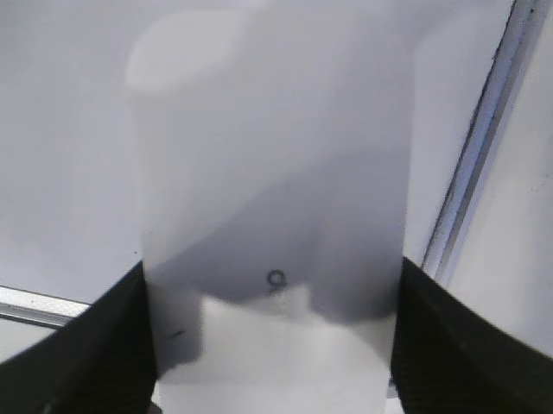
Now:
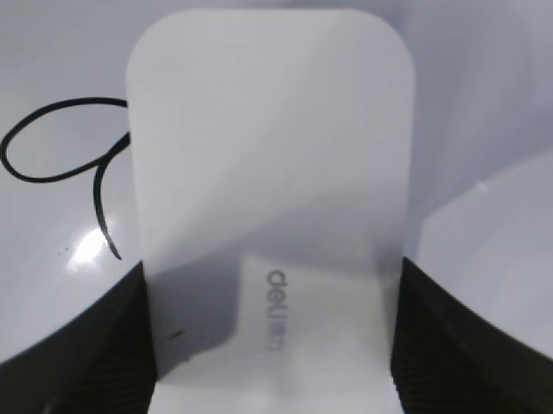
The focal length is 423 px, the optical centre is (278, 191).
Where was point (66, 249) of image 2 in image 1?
out of view
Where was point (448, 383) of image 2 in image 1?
on the gripper
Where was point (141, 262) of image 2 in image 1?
on the gripper
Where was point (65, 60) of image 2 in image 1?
out of view
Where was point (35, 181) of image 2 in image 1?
out of view
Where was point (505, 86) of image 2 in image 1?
out of view
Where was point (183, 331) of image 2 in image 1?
moved
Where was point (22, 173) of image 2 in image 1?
out of view
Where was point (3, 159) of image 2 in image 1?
out of view
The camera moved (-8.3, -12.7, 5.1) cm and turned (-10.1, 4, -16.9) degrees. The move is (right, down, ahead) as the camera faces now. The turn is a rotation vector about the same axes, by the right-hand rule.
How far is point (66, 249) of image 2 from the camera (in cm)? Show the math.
Match in image 1: out of view, so can't triangulate
Estimated depth ≈ 16.1 cm
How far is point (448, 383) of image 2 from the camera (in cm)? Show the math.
Match in image 1: it moves with the camera, so can't triangulate
Estimated depth ≈ 7.7 cm
